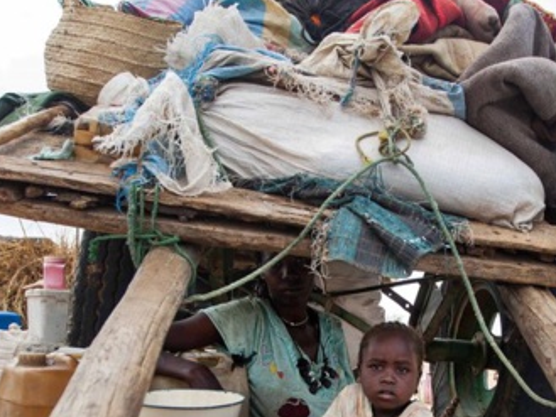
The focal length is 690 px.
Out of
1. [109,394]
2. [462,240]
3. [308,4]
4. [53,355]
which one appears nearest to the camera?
[109,394]

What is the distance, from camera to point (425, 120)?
239cm

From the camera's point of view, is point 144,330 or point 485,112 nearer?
point 144,330

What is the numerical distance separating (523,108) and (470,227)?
0.60 metres

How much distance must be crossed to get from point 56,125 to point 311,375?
144 centimetres

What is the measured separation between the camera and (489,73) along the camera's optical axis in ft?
8.04

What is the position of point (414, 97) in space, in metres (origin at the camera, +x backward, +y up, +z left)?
(-2.46, 0.40, -0.50)

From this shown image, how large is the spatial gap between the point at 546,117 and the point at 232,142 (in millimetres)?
1153

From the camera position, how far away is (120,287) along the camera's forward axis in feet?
11.7

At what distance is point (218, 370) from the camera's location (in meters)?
2.80

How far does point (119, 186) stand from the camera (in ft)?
7.08

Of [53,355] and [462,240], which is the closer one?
[462,240]

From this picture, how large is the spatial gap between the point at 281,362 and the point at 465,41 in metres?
1.59

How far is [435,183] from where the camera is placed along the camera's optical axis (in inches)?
92.0

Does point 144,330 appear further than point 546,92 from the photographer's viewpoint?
No

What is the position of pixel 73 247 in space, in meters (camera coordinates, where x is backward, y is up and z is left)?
(-7.83, -0.43, 2.15)

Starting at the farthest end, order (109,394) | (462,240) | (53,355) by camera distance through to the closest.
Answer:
(53,355) > (462,240) > (109,394)

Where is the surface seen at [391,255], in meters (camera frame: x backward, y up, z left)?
(-2.17, -0.15, -0.36)

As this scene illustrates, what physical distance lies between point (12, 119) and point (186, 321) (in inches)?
44.8

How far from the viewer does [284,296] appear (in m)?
3.11

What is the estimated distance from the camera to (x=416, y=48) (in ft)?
9.11

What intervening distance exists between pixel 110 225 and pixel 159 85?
1.64 feet

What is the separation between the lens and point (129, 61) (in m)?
3.09
